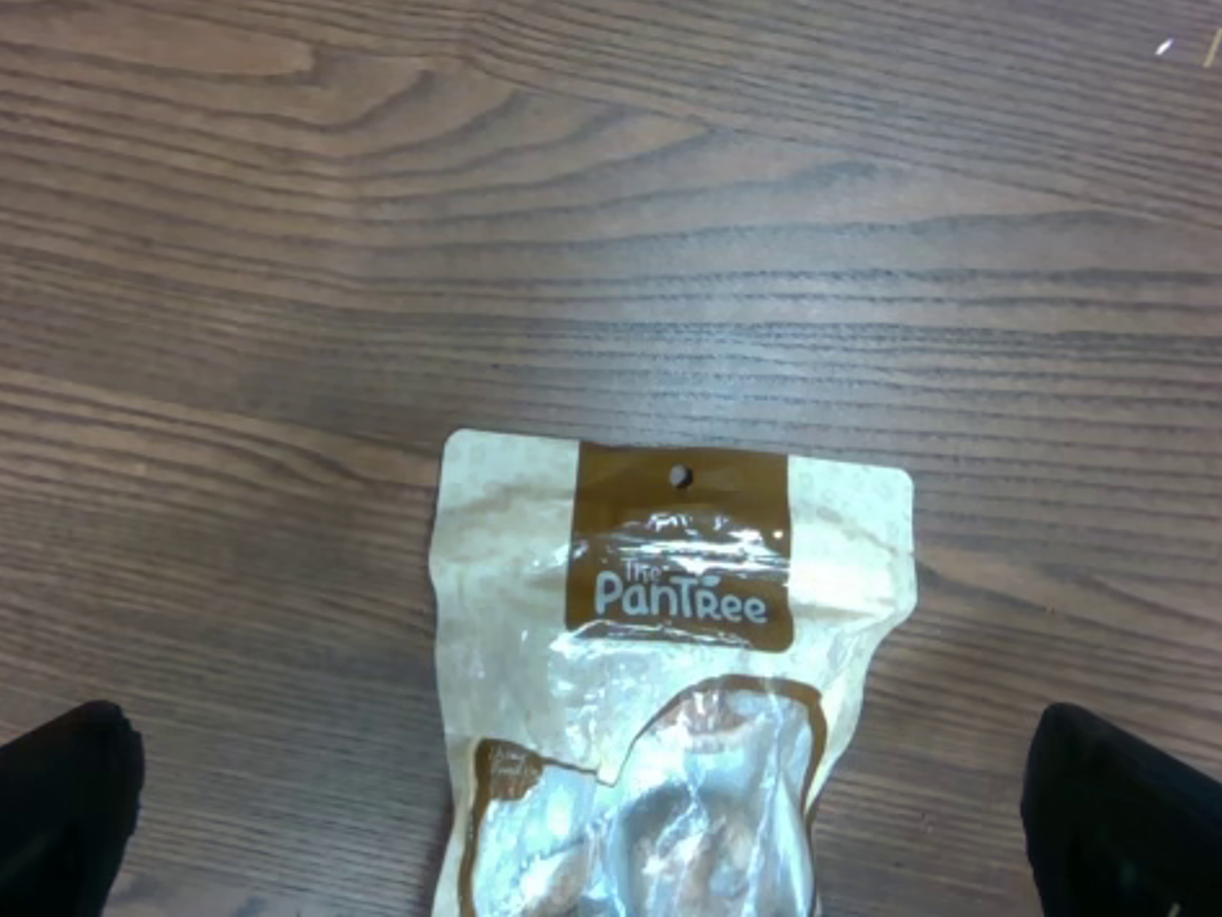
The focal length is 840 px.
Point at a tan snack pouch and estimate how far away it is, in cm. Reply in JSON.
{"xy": [675, 685], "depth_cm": 25.5}
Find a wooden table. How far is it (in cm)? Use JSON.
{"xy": [515, 220], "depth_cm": 27.2}
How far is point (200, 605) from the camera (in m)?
0.278
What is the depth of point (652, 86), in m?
0.270
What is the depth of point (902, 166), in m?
0.274
